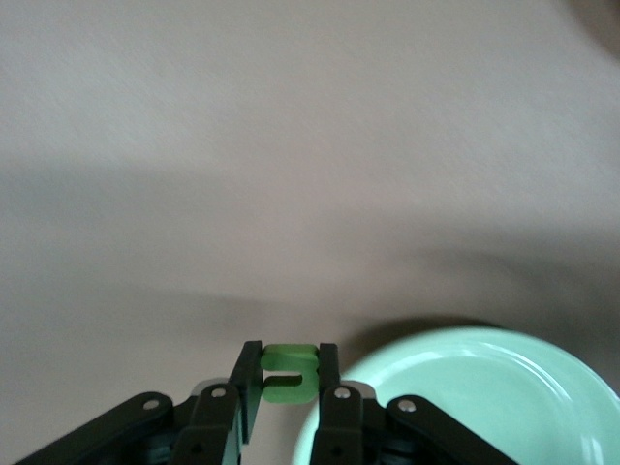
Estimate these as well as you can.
Pick the farther one: pixel 290,58 or the bright green letter at 291,374.
Options: pixel 290,58 | the bright green letter at 291,374
Answer: pixel 290,58
Give the range difference of pixel 144,345 relative to pixel 193,22.
Options: 1.8 cm | 3.5 cm
Answer: 3.5 cm
Pixel 1,171 — depth?
Options: 7.4 cm | 21.7 cm | 37.0 cm | 12.7 cm
Answer: 21.7 cm
Checking: how far is pixel 506,439 from my camera right now?
Options: 11.3 cm | 23.4 cm
Answer: 23.4 cm
Camera-to-pixel 153,351 range?
Options: 23.5 cm | 39.6 cm
Answer: 23.5 cm
From where this photo was taken, how far away is pixel 67,92?
Options: 38.8 cm | 5.9 cm | 20.7 cm | 11.1 cm
Answer: 20.7 cm
How far is pixel 193,22 located from the bright green letter at 291,374?
Options: 6.9 cm | 18.6 cm | 4.2 cm | 11.3 cm
Answer: 18.6 cm
